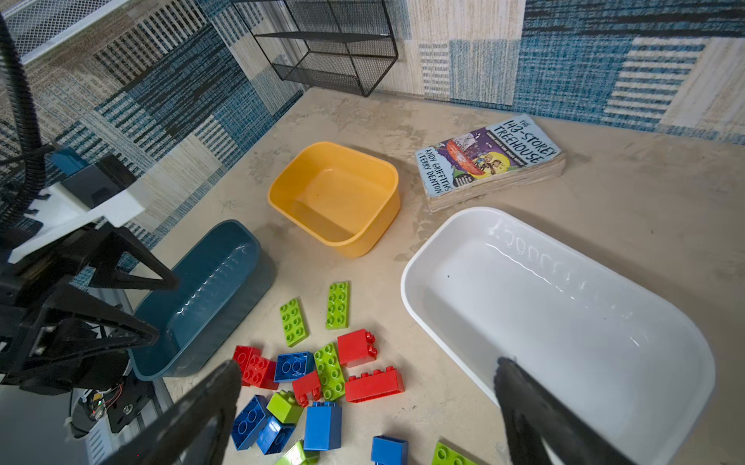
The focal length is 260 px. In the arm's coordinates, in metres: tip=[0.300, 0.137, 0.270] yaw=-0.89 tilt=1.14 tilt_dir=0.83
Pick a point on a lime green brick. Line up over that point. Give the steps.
Lime green brick: pixel (293, 325)
Going straight down, the gripper lands at: (441, 423)
Error right in the picture ~ -0.208 m
Error up in the picture ~ 0.120 m
Picture right, in the arm's axes = (cos(yaw), sin(yaw)) = (cos(-0.89), sin(-0.89)) = (0.629, -0.777)
Picture up, in the arm's axes = (-sin(yaw), cos(yaw)) = (0.777, 0.629)
Move = error right * picture right + error up * picture up = -0.208 * (0.629, -0.777) + 0.120 * (0.777, 0.629) = (-0.038, 0.237) m
Goal = tip + move = (0.300, 0.137) + (-0.038, 0.237) = (0.262, 0.374) m
Length of the move = sqrt((-0.038)**2 + 0.237**2) = 0.240 m
Lined up already (within 0.02 m)? 0.240 >= 0.02, so no
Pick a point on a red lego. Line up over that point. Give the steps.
Red lego: pixel (384, 383)
Going straight down, the gripper lands at: (441, 423)
Error right in the picture ~ -0.057 m
Error up in the picture ~ 0.035 m
Picture right, in the arm's axes = (cos(yaw), sin(yaw)) = (cos(-0.89), sin(-0.89)) = (0.629, -0.777)
Picture up, in the arm's axes = (-sin(yaw), cos(yaw)) = (0.777, 0.629)
Move = error right * picture right + error up * picture up = -0.057 * (0.629, -0.777) + 0.035 * (0.777, 0.629) = (-0.009, 0.066) m
Goal = tip + move = (0.300, 0.137) + (-0.009, 0.066) = (0.291, 0.203) m
Length of the move = sqrt((-0.009)**2 + 0.066**2) = 0.067 m
Lined up already (within 0.02 m)? 0.067 >= 0.02, so no
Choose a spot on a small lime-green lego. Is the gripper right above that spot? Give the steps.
Small lime-green lego: pixel (327, 359)
Going straight down, the gripper lands at: (441, 423)
Error right in the picture ~ -0.143 m
Error up in the picture ~ 0.068 m
Picture right, in the arm's axes = (cos(yaw), sin(yaw)) = (cos(-0.89), sin(-0.89)) = (0.629, -0.777)
Picture up, in the arm's axes = (-sin(yaw), cos(yaw)) = (0.777, 0.629)
Move = error right * picture right + error up * picture up = -0.143 * (0.629, -0.777) + 0.068 * (0.777, 0.629) = (-0.037, 0.154) m
Goal = tip + move = (0.300, 0.137) + (-0.037, 0.154) = (0.263, 0.291) m
Length of the move = sqrt((-0.037)**2 + 0.154**2) = 0.158 m
Lined up (within 0.02 m)? 0.158 >= 0.02, so no
